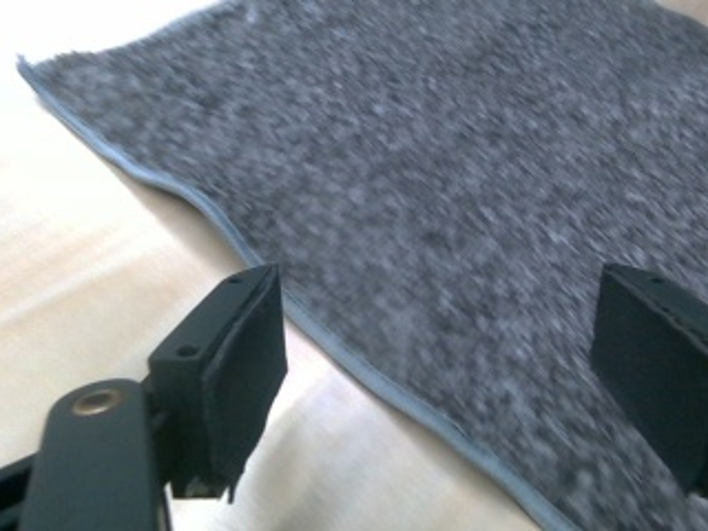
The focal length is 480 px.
Which is nearer to the camera, would you say: the spot at (680, 113) or the spot at (463, 383)?
1: the spot at (680, 113)
2: the spot at (463, 383)
2
What depth would a depth sensor at the camera report for the spot at (445, 127)?
1: 9.0 centimetres
2: 19.7 centimetres
3: 4.1 centimetres
2
am i right that the spot at (136, 262) is further from camera than the spot at (284, 441)
1: No
2: Yes
2
